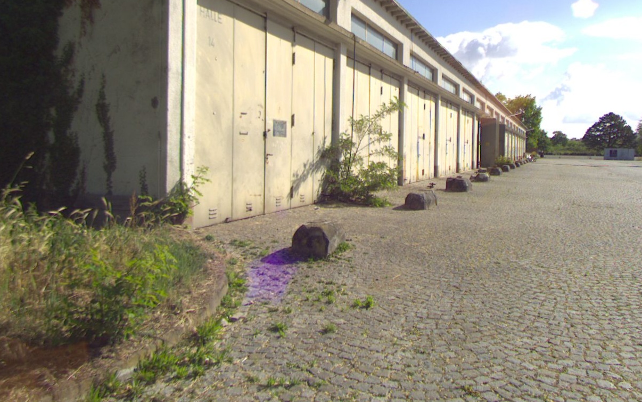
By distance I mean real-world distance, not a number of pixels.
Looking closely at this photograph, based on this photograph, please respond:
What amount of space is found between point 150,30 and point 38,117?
235 centimetres

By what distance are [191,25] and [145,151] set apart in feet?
6.06

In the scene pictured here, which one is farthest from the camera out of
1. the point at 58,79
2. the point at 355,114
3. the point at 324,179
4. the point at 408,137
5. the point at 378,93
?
the point at 408,137

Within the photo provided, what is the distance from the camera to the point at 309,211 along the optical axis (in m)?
10.7

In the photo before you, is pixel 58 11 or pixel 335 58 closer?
pixel 58 11

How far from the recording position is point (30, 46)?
7952 mm

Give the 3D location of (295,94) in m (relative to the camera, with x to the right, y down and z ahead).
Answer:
(-0.52, -2.12, 10.86)

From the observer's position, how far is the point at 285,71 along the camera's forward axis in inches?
408

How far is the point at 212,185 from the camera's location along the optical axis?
8425 mm

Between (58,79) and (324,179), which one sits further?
(324,179)

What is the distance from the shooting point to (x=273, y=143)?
10.1 metres

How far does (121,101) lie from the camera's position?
748cm

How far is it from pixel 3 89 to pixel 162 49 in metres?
2.90

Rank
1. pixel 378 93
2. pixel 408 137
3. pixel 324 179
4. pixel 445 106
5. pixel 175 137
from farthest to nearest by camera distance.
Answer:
1. pixel 445 106
2. pixel 408 137
3. pixel 378 93
4. pixel 324 179
5. pixel 175 137

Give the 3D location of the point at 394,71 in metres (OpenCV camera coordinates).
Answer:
(2.50, -4.19, 17.47)

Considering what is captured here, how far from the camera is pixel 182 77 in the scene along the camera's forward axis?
739 cm

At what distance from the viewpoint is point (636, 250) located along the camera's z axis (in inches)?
292

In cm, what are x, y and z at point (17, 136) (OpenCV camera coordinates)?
(-468, -96, 831)

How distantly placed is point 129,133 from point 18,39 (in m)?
2.46

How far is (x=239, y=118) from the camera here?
8990mm

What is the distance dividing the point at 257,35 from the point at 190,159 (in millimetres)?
2922

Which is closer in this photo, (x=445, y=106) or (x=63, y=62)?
(x=63, y=62)

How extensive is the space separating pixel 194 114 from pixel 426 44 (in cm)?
1524
